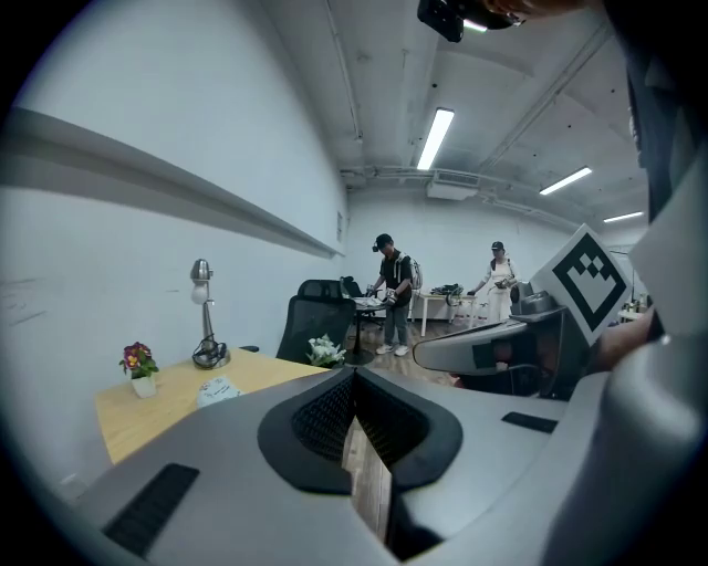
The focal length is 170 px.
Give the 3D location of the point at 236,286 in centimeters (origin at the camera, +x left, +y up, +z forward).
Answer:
(77.3, -1.2, 96.7)

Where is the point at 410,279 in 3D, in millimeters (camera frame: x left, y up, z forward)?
(-687, 71, 1928)

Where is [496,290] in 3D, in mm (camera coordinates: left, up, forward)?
(-2232, -80, 2141)

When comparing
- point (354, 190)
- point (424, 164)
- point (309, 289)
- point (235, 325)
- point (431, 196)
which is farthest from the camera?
point (354, 190)

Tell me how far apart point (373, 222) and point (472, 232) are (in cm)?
240.9

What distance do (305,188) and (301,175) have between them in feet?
0.518

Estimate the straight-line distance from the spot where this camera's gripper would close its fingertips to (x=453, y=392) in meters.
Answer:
0.062

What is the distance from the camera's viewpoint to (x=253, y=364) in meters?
0.546

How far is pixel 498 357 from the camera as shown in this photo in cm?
9.3

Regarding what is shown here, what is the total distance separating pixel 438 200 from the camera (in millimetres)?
3452

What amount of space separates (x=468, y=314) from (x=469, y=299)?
3.324 ft

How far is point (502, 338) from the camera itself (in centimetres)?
9.2

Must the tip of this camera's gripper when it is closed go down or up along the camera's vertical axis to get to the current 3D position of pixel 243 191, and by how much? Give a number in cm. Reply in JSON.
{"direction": "up", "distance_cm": 59.1}

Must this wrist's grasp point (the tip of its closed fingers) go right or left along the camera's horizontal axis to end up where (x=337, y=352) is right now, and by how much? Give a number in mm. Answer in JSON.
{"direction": "left", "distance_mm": 98}

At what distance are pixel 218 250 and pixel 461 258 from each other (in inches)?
167.02

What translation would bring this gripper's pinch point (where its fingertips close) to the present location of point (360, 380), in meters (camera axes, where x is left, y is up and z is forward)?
(0.004, -0.006, -0.015)

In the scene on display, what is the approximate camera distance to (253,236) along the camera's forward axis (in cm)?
111.0

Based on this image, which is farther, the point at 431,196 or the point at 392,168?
the point at 431,196

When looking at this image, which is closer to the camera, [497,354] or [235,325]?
[497,354]

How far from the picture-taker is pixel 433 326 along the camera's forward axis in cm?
323.1

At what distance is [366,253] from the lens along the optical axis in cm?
376.3

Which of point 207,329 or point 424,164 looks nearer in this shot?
point 207,329

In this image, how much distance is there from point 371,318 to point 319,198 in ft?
8.192

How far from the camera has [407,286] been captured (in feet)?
6.396

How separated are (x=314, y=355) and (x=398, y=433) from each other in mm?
942

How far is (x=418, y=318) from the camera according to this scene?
3.485 metres

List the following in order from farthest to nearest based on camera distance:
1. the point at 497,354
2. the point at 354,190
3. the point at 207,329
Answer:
1. the point at 354,190
2. the point at 207,329
3. the point at 497,354
